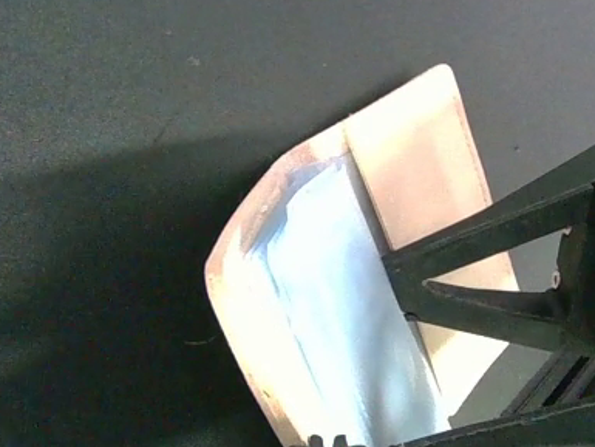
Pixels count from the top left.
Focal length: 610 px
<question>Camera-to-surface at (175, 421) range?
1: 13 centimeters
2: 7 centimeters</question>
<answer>1</answer>
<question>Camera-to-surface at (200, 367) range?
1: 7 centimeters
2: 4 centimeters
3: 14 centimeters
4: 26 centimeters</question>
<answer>3</answer>
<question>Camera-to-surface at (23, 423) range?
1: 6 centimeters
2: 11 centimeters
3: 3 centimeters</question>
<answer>2</answer>
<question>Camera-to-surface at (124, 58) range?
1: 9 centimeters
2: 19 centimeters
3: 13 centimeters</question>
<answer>3</answer>
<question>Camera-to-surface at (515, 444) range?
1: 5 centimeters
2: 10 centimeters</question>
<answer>2</answer>
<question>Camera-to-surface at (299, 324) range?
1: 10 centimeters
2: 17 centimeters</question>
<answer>1</answer>
